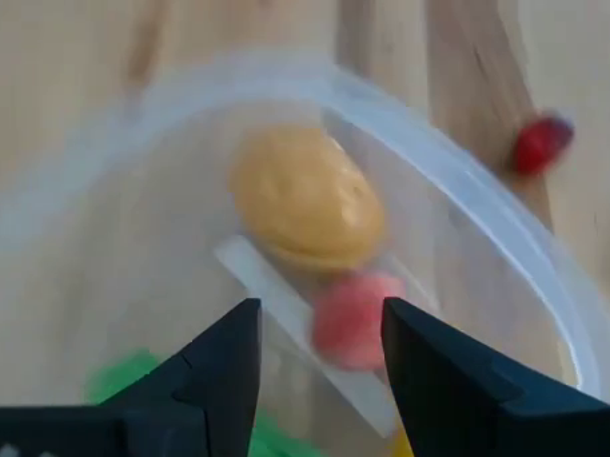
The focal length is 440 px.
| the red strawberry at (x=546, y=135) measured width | 0.6 inches |
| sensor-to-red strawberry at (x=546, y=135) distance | 6.3 inches |
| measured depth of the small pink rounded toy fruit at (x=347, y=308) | 5.7 inches |
